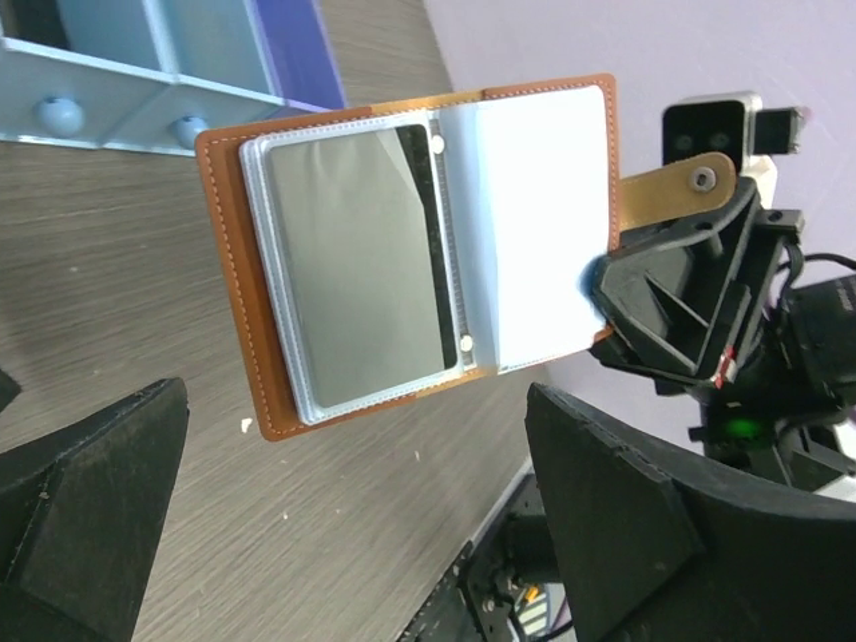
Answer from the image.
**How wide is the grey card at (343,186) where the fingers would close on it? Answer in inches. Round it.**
2 inches

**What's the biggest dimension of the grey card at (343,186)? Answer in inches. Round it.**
3 inches

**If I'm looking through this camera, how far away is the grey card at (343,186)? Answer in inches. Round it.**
7 inches

